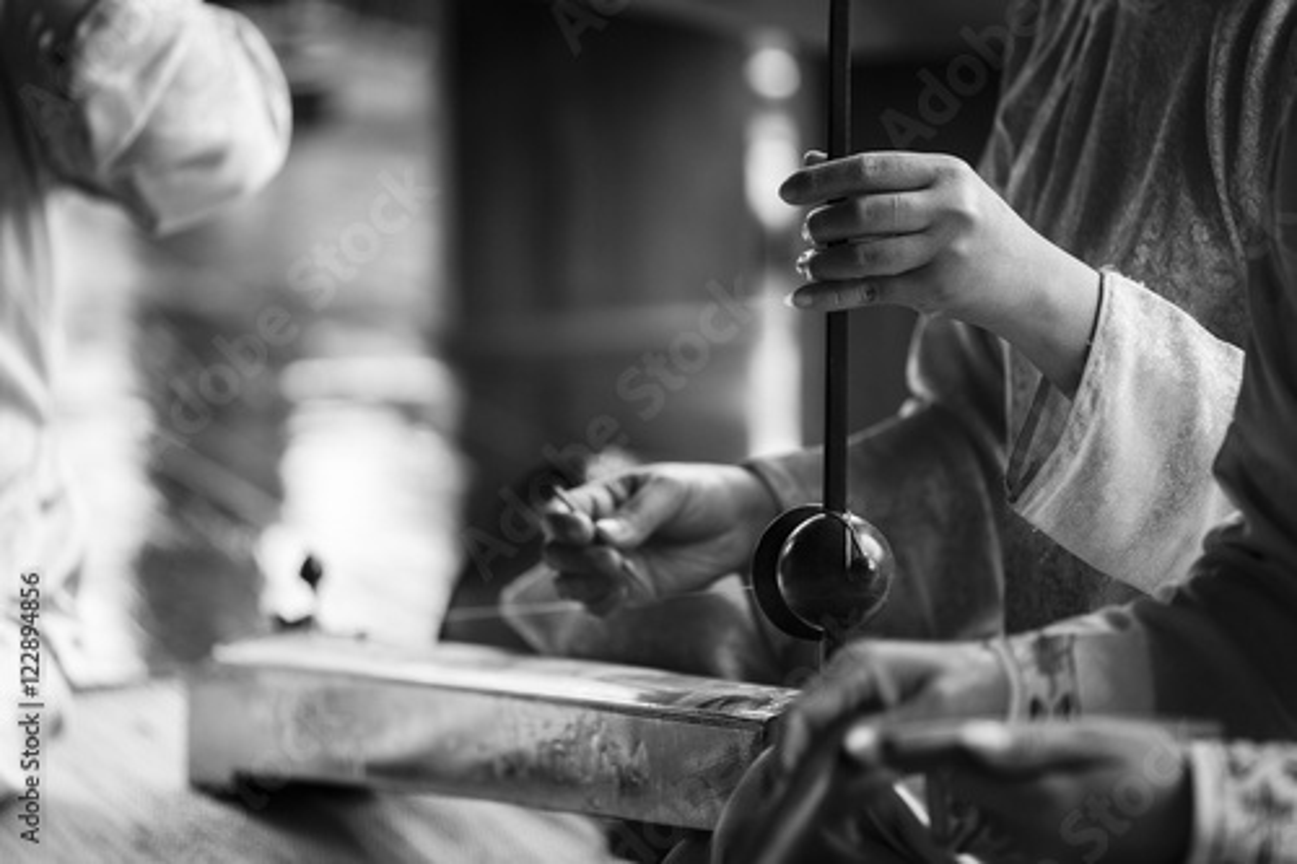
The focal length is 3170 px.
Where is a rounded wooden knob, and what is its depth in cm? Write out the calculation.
Pixel: (821, 572)
Endpoints: (753, 579), (893, 564)
Span in pixels = sqrt((893 - 753)^2 + (579 - 564)^2) = 141 px
Real span ≈ 8.0 cm
Distance = focal length * real span / span in pixels = 3170 * 8.0 / 141 = 179.9 cm
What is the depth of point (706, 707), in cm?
202.6
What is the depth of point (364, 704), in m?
2.317
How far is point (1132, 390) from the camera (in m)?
1.869
